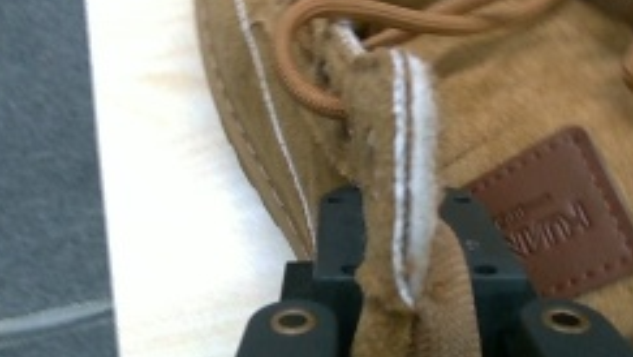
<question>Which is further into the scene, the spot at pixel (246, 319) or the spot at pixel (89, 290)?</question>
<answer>the spot at pixel (89, 290)</answer>
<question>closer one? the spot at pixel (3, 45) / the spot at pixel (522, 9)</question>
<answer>the spot at pixel (522, 9)</answer>
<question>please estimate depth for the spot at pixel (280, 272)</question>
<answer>around 8.3 inches</answer>
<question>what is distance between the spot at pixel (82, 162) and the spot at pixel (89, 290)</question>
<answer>around 8.5 inches</answer>
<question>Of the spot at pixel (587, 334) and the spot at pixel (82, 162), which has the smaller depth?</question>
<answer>the spot at pixel (587, 334)</answer>
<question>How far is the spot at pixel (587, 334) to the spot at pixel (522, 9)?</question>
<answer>around 5.0 inches</answer>
